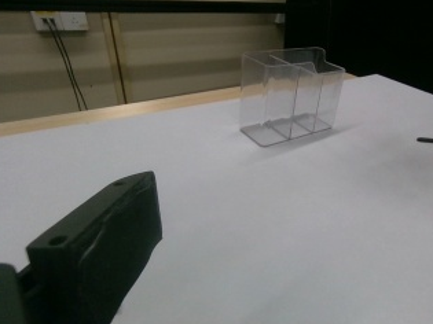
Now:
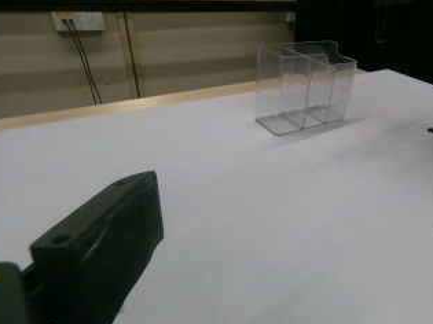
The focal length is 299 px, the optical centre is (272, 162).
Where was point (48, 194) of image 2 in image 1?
[10, 214]
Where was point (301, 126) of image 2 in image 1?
[288, 137]
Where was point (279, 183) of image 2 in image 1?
[264, 199]
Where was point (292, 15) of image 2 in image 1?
[281, 17]
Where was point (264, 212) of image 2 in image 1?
[247, 232]
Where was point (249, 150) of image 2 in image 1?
[233, 162]
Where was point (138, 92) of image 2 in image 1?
[124, 94]
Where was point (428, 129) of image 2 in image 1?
[417, 139]
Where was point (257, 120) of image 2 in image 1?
[242, 129]
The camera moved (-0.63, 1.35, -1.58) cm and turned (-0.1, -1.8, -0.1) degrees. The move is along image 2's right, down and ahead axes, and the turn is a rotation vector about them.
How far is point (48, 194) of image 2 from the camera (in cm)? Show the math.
In image 1: (10, 214)
Lens distortion: small
Corrected for the turn = (10, 214) rotated by (0.1, 1.8, 0.1) degrees = (26, 212)
Parallax in x = 26 - 48 = -22 px
Pixels from centre = 26 - 272 = -246 px
Depth = (focal length × move right - pixels from centre × move ahead) / parallax = (299 × (-0.63) - (-246) × (-1.58)) / (-22) = (-188.37 - 388.68) / (-22) = -577.05 / (-22) = 26.2 cm
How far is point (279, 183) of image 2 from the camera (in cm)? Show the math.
In image 1: (264, 199)
Lens distortion: small
Corrected for the turn = (264, 199) rotated by (0.1, 1.8, 0.1) degrees = (273, 198)
Parallax in y = 198 - 183 = 15 px
Pixels from centre = 198 - 162 = 36 px
Depth = (focal length × move down - pixels from centre × move ahead) / parallax = (299 × 1.35 - 36 × (-1.58)) / 15 = (403.65 - (-56.88)) / 15 = 460.53 / 15 = 30.7 cm
